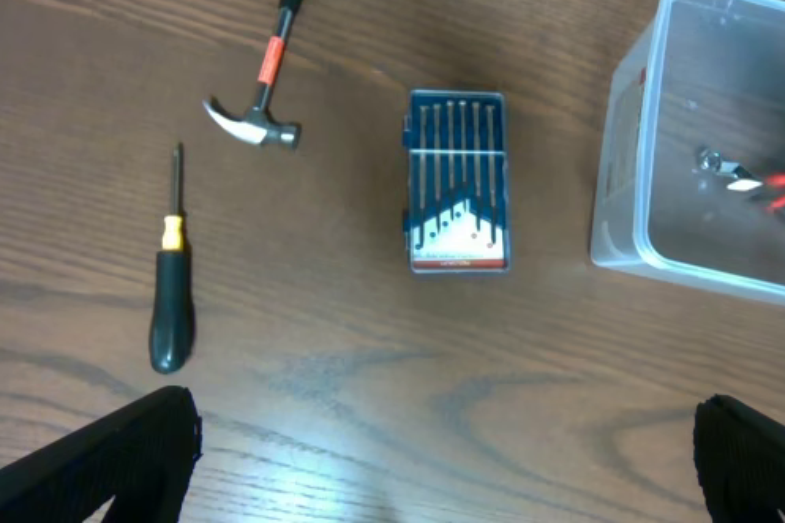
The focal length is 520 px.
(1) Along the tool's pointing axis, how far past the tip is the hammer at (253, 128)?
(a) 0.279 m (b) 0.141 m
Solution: a
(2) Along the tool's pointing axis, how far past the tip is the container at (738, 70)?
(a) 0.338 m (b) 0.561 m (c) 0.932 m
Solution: a
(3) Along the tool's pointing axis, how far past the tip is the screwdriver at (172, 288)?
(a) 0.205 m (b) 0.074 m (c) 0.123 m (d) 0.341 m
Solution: a
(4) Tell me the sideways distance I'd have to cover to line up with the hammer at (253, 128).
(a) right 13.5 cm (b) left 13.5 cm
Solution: b
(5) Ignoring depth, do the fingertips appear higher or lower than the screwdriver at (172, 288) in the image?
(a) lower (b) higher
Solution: a
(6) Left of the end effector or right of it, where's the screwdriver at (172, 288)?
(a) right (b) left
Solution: b
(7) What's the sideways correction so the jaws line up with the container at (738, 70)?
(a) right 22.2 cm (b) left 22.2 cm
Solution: a
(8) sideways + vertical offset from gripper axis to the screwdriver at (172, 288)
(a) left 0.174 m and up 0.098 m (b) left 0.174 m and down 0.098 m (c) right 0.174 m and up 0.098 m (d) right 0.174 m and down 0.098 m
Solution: b
